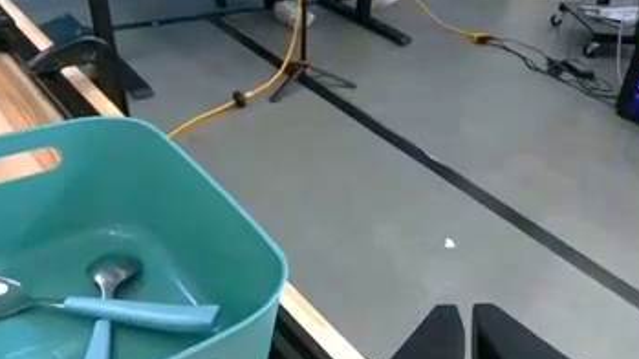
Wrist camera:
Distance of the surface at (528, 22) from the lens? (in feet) I'd estimate 12.0 ft.
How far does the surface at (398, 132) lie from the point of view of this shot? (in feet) Looks like 7.8 ft.
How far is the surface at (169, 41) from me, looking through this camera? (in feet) It's roughly 10.0 ft from the lens.
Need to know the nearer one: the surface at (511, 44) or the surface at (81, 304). Going with the surface at (81, 304).
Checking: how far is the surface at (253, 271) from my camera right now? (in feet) Estimated at 1.0 ft.
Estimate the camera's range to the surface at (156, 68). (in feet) The camera is 9.1 ft from the surface at (156, 68).
